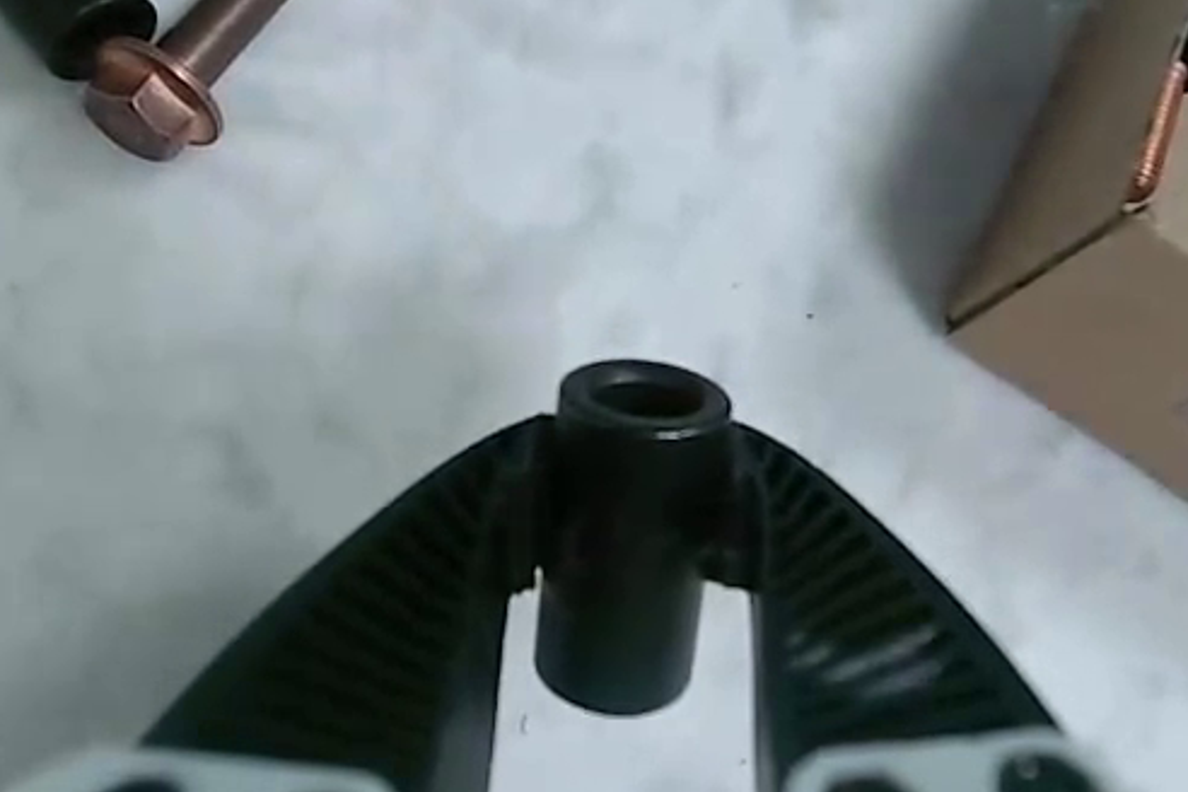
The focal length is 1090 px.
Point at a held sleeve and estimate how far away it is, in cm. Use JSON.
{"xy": [626, 573], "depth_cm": 12.0}
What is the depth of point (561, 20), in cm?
19.7
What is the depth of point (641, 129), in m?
0.193
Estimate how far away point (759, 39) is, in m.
0.208
